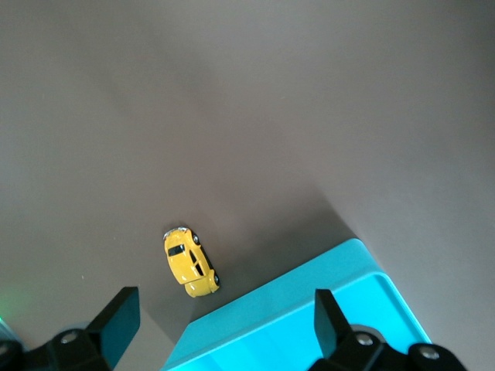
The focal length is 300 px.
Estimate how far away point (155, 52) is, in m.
0.36
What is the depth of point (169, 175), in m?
0.40
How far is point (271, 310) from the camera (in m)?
0.34
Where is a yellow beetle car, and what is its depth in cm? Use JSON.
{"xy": [191, 268], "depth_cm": 40.3}
